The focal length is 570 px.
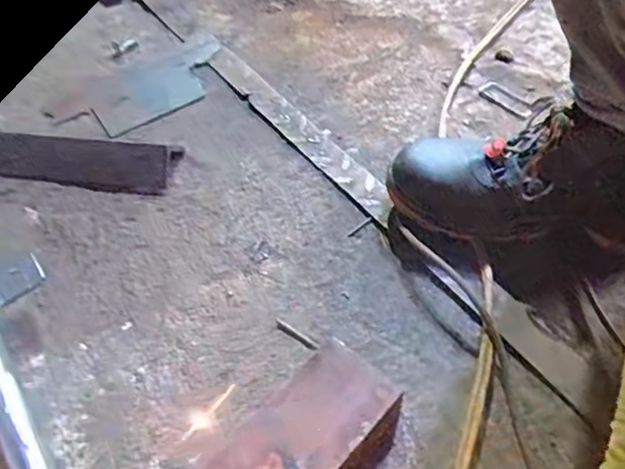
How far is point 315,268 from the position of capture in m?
0.580

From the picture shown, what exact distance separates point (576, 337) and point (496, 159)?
0.178 m

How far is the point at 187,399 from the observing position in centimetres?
50.6

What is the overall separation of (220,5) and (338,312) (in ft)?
2.030

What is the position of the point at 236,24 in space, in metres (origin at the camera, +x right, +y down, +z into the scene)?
(-0.117, -0.322, 0.873)

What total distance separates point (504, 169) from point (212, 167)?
0.341 metres

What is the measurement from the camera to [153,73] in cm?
79.8

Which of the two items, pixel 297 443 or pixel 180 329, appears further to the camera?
pixel 180 329

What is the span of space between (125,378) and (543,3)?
753 millimetres

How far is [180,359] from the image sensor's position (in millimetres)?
528

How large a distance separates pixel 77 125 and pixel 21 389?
375mm

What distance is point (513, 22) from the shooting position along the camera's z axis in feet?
2.618

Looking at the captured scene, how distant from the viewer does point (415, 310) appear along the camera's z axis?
538 mm

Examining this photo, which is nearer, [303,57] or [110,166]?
[110,166]

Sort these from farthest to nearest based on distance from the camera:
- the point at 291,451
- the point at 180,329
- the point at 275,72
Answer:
the point at 275,72
the point at 180,329
the point at 291,451

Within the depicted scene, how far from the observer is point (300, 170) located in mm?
666

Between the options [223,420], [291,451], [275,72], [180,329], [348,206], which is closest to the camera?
[291,451]

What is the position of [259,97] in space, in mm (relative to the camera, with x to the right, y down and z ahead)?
(-70, -181, 748)

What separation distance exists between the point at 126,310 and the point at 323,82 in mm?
402

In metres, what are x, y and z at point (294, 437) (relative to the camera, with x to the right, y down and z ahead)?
(-0.014, 0.158, 0.441)

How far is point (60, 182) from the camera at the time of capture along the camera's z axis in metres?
0.689

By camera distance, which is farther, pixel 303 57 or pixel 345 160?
pixel 303 57

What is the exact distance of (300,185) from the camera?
2.135 feet
